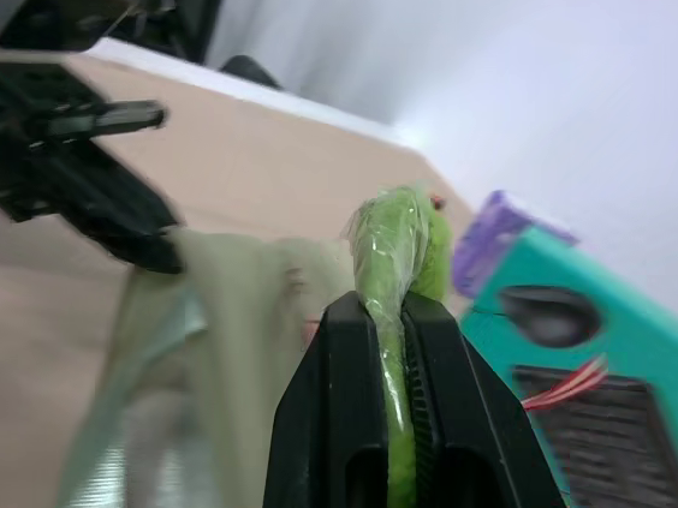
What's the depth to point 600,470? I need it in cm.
Estimated at 33.8 cm.
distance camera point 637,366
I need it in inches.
I'd estimate 12.3 in.
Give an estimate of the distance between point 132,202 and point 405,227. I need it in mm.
I'd say 142 mm.
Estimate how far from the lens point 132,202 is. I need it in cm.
Close to 19.2 cm.
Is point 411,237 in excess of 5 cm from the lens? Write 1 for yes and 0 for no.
1
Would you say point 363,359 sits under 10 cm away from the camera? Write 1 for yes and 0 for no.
1
